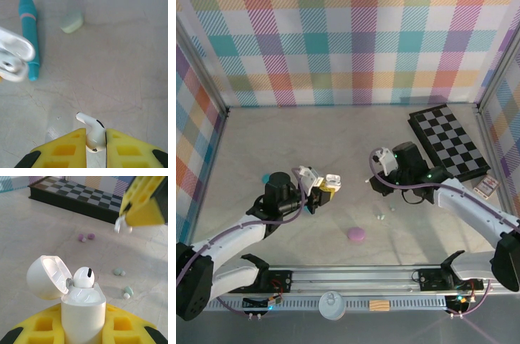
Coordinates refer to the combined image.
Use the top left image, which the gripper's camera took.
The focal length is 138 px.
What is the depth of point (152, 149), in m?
0.063
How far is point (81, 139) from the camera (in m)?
0.074
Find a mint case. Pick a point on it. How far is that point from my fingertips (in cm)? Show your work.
Where the fingertips would meet: pixel (96, 136), depth ~ 9.3 cm
Mint case: pixel (72, 21), depth ~ 31.0 cm
Forward = object depth - fingertip depth = 31.0 - 9.3 = 21.7 cm
Right of the fingertips ~ -5.1 cm
Down from the fingertips ~ -17.8 cm
Total distance = sqrt(forward**2 + right**2 + down**2) = sqrt(21.7**2 + (-5.1)**2 + (-17.8)**2) = 28.5 cm
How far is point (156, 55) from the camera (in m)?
0.258
